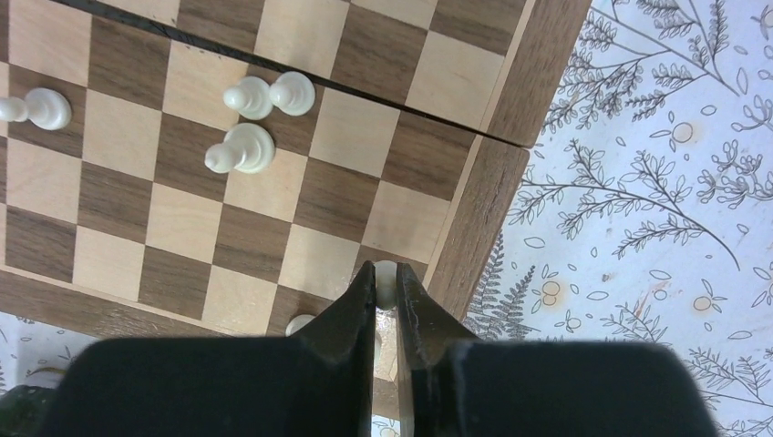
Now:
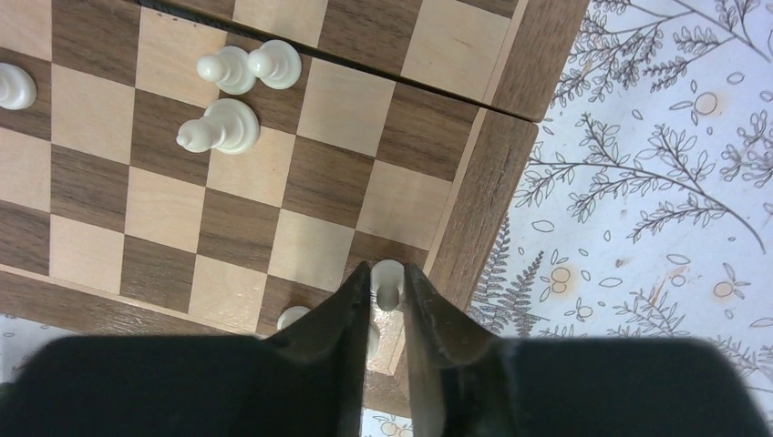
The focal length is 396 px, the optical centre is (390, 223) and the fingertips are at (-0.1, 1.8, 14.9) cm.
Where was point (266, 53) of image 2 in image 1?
[285, 84]
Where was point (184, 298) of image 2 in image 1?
[198, 305]
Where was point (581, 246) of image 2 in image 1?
[569, 261]
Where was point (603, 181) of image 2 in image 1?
[590, 202]
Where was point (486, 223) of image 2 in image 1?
[481, 239]
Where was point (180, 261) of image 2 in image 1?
[196, 271]
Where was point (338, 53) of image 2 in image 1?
[349, 84]
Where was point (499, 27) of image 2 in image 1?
[494, 64]
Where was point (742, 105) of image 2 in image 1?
[715, 134]
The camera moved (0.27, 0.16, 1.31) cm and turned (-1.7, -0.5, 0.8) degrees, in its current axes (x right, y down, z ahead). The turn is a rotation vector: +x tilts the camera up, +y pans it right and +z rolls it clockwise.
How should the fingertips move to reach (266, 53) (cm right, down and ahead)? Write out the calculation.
Same point in image 1: (285, 84)
Lens distortion: small
Without the rotation = (285, 84) rotated by (1.7, 0.5, -0.8) degrees = (286, 72)
Shift in x = 286 - 266 = 20 px
Pixels from centre = 286 - 390 = -104 px
Depth = (focal length · move right - pixels from centre · move ahead) / shift = (396 · 0.27 - (-104) · 1.31) / 20 = (106.92 - (-136.24)) / 20 = 243.16 / 20 = 12.2 cm
Right of the camera = (x - centre x) · depth / focal length = (266 - 390) · 12.2 / 396 = -3.8 cm
Down from the camera = (y - centre y) · depth / focal length = (53 - 223) · 12.2 / 396 = -5.2 cm
From the fingertips = (right, down, depth) - fingertips = (-3.8, -5.2, 12.2) - (-0.1, 1.8, 14.9) = (-3.7, -7.0, -2.7) cm
Is that point where the fingertips would close? no
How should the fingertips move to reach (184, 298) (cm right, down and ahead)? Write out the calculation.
Same point in image 1: (198, 305)
Lens distortion: small
Without the rotation = (198, 305) rotated by (1.7, 0.5, -0.8) degrees = (204, 295)
Shift in x = 204 - 184 = 20 px
Pixels from centre = 204 - 390 = -186 px
Depth = (focal length · move right - pixels from centre · move ahead) / shift = (396 · 0.27 - (-186) · 1.31) / 20 = (106.92 - (-243.66)) / 20 = 350.58 / 20 = 17.5 cm
Right of the camera = (x - centre x) · depth / focal length = (184 - 390) · 17.5 / 396 = -9.1 cm
Down from the camera = (y - centre y) · depth / focal length = (298 - 223) · 17.5 / 396 = 3.3 cm
From the fingertips = (right, down, depth) - fingertips = (-9.1, 3.3, 17.5) - (-0.1, 1.8, 14.9) = (-9.0, 1.5, 2.6) cm
Is that point where the fingertips would close? no
